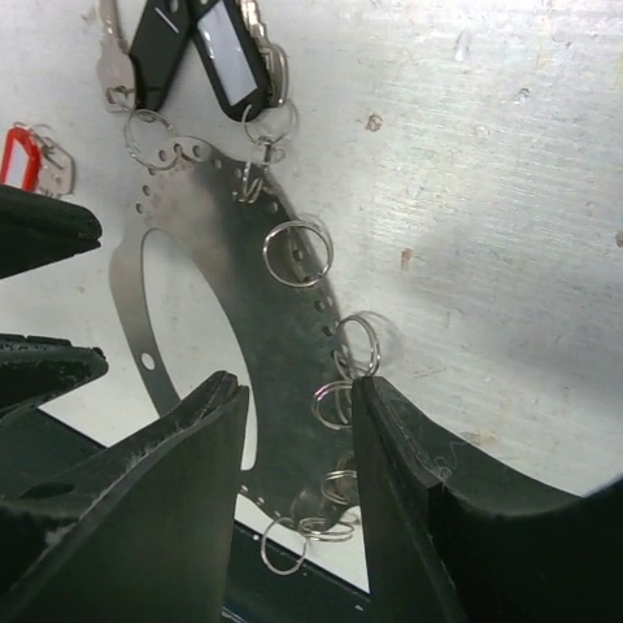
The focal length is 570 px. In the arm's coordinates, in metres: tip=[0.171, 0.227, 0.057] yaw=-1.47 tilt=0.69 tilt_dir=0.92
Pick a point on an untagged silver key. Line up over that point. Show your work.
Untagged silver key: pixel (114, 64)
Where the gripper would land: (380, 307)
Error right in the picture: about -0.113 m
Error up in the picture: about 0.076 m
Picture right, in the arm's axes = (cos(yaw), sin(yaw)) = (cos(-1.47), sin(-1.47)) = (0.101, -0.995)
Picture up, in the arm's axes = (-sin(yaw), cos(yaw)) = (0.995, 0.101)
Move = error right * picture right + error up * picture up = -0.113 * (0.101, -0.995) + 0.076 * (0.995, 0.101) = (0.064, 0.120) m
Target = tip + move = (0.171, 0.227) + (0.064, 0.120) = (0.235, 0.347) m
Distance to move = sqrt(0.064^2 + 0.120^2) = 0.136 m
Lined up to begin with (within 0.02 m)? 0.136 >= 0.02, so no
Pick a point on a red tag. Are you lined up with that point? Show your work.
Red tag: pixel (18, 171)
Where the gripper would land: (380, 307)
Error right in the picture: about -0.187 m
Error up in the picture: about 0.028 m
Picture right, in the arm's axes = (cos(yaw), sin(yaw)) = (cos(-1.47), sin(-1.47)) = (0.101, -0.995)
Picture up, in the arm's axes = (-sin(yaw), cos(yaw)) = (0.995, 0.101)
Move = error right * picture right + error up * picture up = -0.187 * (0.101, -0.995) + 0.028 * (0.995, 0.101) = (0.009, 0.189) m
Target = tip + move = (0.171, 0.227) + (0.009, 0.189) = (0.180, 0.416) m
Distance to move = sqrt(0.009^2 + 0.189^2) = 0.189 m
Lined up (within 0.02 m)? 0.189 >= 0.02, so no
